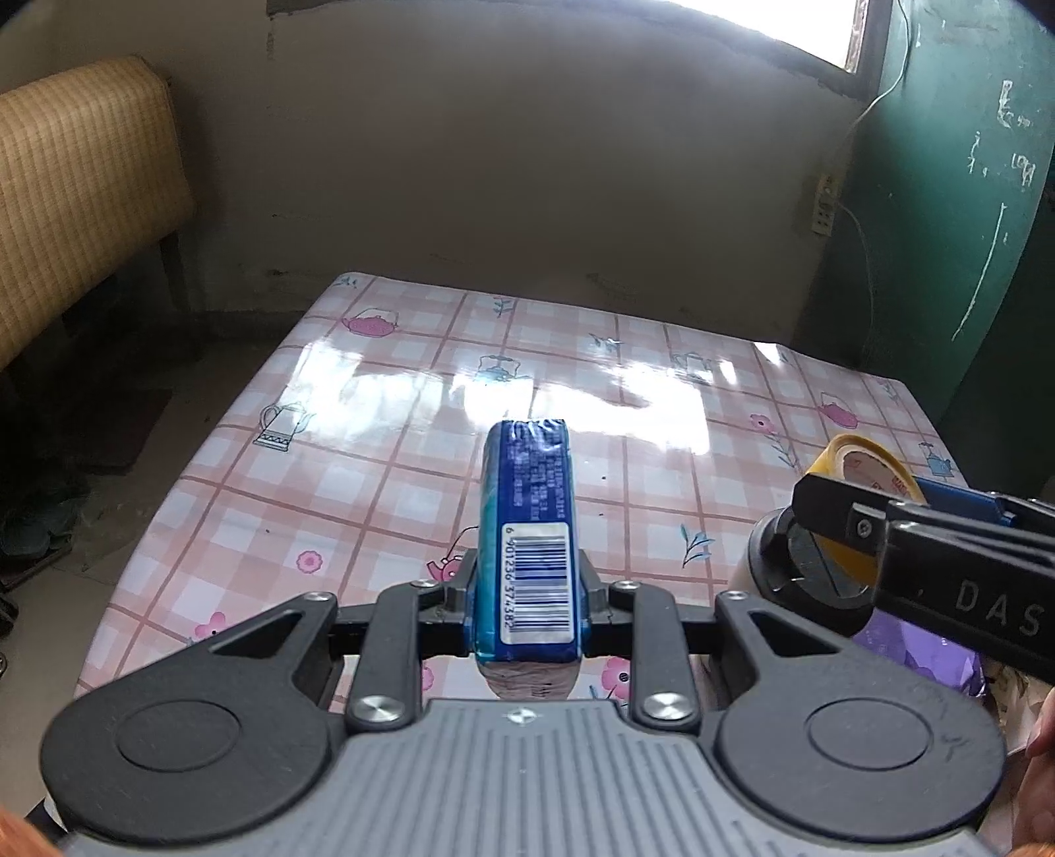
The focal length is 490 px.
What gripper opening do I need for the blue pack?
2.4 centimetres
Which object has the greater depth, the blue pack or the black lid?
the black lid
